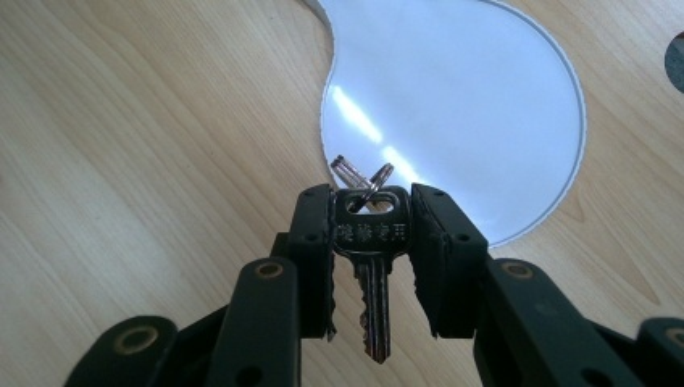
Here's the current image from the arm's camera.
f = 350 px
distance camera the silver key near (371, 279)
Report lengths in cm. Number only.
10.2
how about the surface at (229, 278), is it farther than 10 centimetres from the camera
yes
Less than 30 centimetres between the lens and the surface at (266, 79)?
yes
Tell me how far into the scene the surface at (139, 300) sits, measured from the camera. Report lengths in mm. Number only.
235
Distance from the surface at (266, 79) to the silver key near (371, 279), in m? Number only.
0.182
